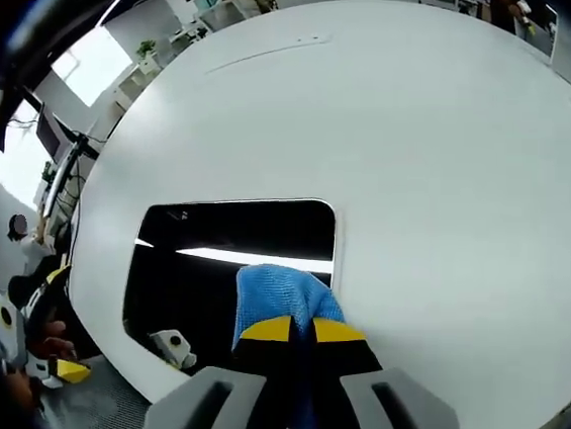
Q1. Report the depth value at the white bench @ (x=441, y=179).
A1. 13.7 cm.

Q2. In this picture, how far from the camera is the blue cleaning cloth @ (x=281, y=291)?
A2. 10.9 cm.

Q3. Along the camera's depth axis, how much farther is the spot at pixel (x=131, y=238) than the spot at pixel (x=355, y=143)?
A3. 4.5 cm.

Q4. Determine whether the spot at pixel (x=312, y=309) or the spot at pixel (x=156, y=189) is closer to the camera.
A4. The spot at pixel (x=312, y=309).

